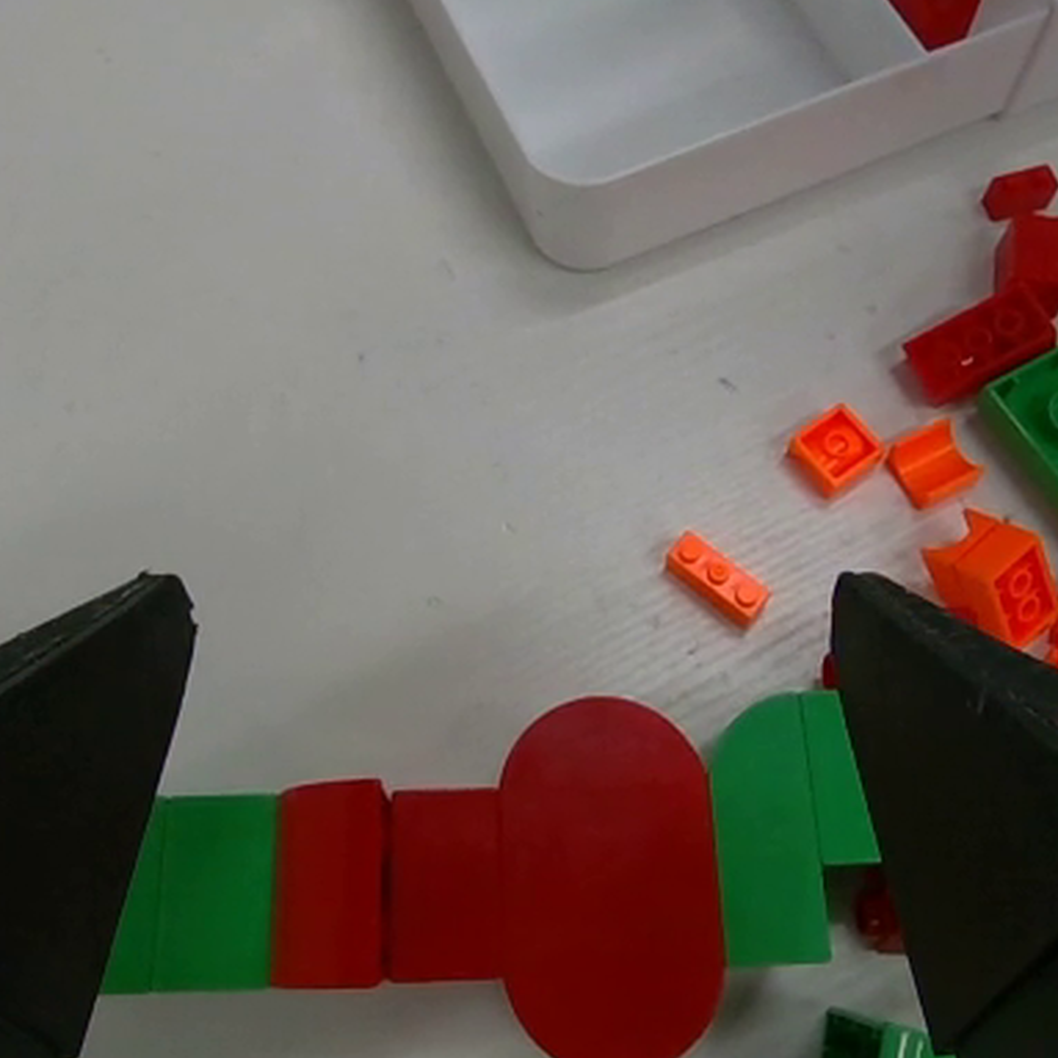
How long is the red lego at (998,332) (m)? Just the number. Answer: 0.033
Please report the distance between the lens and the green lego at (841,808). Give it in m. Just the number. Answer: 0.196
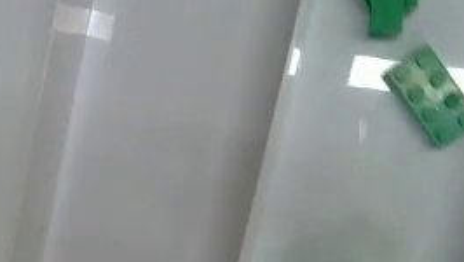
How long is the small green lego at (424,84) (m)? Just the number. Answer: 0.031
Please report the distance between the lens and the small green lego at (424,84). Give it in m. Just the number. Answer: 0.228
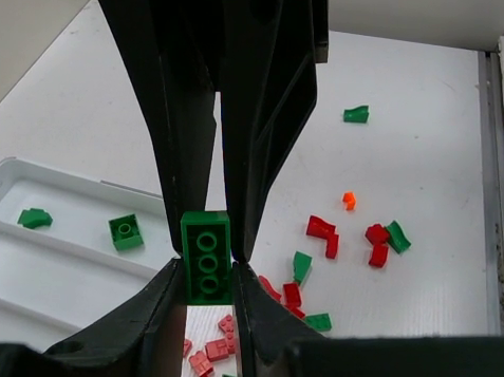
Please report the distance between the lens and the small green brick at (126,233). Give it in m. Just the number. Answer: 0.460
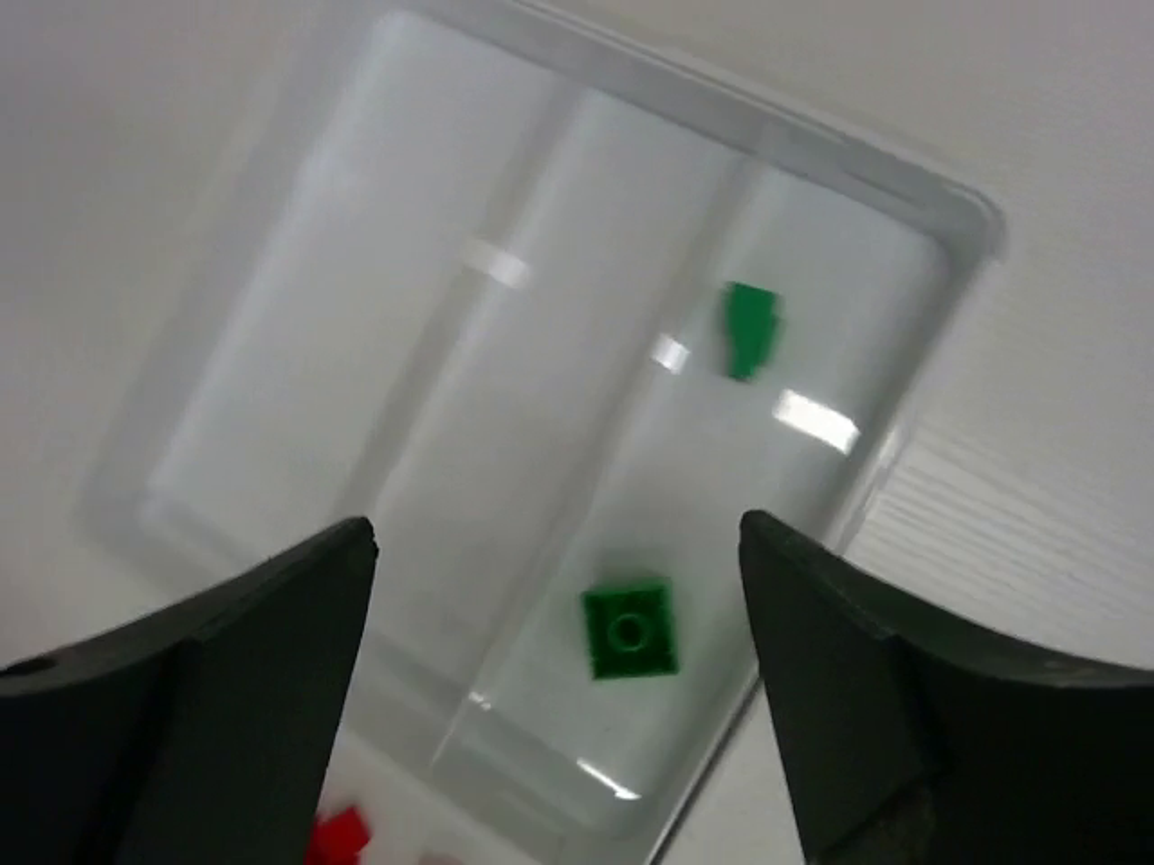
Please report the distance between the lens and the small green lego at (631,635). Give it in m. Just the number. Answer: 0.250
